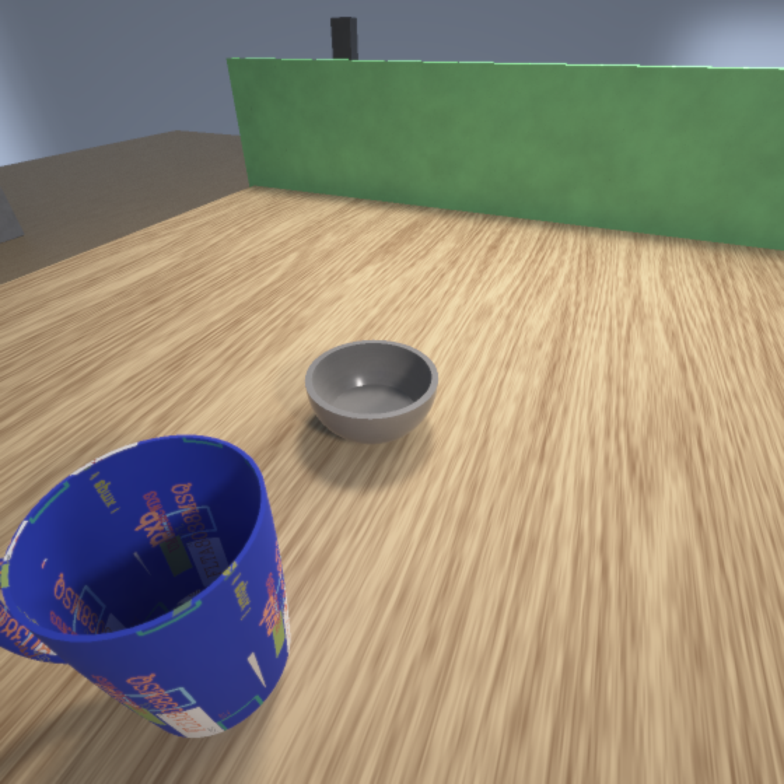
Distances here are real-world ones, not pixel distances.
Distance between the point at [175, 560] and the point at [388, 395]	18.7 cm
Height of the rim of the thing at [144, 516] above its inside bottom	9.7 cm
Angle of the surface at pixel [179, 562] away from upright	4 deg
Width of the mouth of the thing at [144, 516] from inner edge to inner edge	7.5 cm
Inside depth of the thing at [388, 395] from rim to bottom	3.2 cm
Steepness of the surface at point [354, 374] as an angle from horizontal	62 deg
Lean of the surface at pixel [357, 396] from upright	90 deg
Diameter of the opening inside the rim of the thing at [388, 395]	8.4 cm
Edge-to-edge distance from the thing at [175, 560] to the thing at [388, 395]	9.6 cm
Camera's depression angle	38 deg
